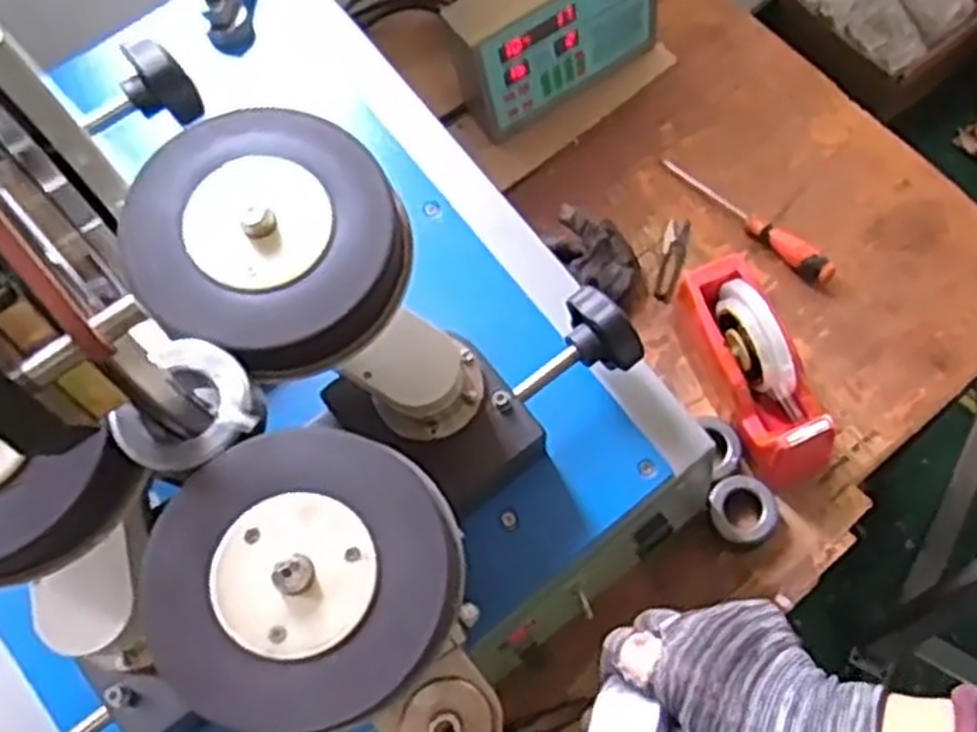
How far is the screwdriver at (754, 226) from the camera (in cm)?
94.3
